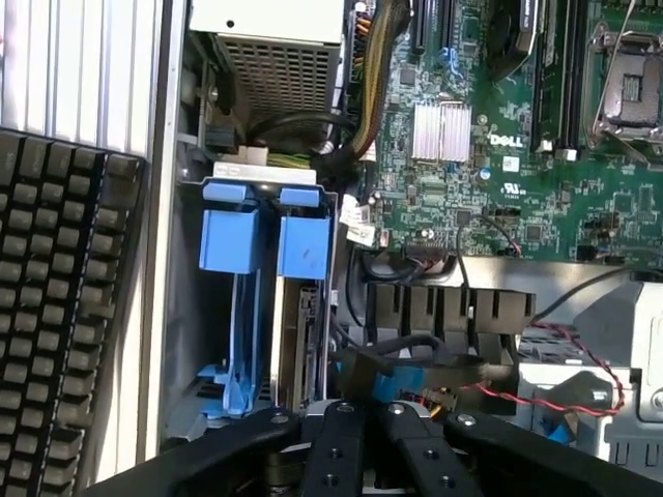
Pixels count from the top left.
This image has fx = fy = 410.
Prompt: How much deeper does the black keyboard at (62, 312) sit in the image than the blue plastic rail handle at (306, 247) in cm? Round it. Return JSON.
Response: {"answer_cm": 11}

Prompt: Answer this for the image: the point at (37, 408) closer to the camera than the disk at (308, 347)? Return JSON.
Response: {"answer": false}

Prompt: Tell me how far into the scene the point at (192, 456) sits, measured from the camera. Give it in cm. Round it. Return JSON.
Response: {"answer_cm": 9}

